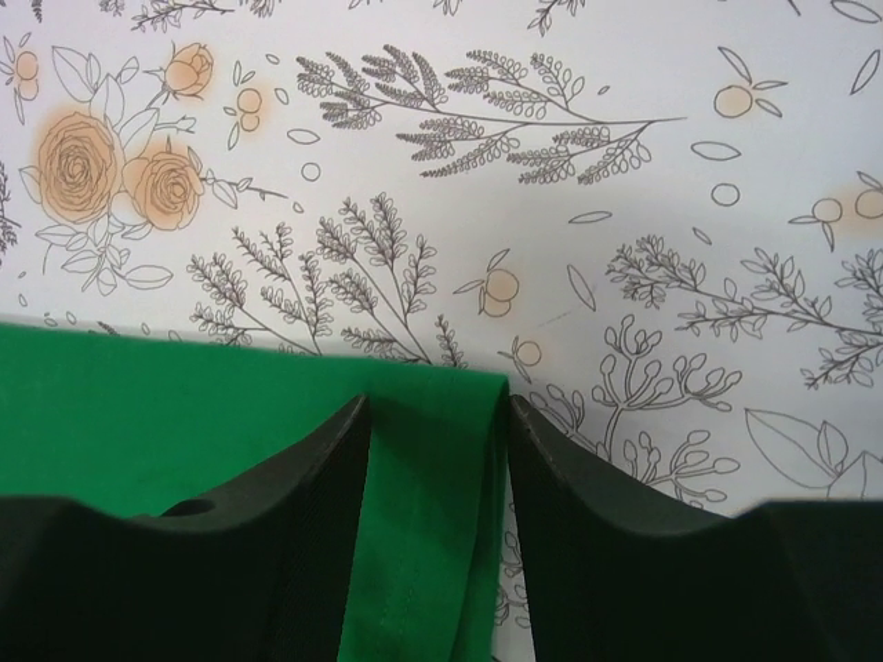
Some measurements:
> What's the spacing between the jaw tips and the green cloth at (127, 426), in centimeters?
11.6 cm, roughly.
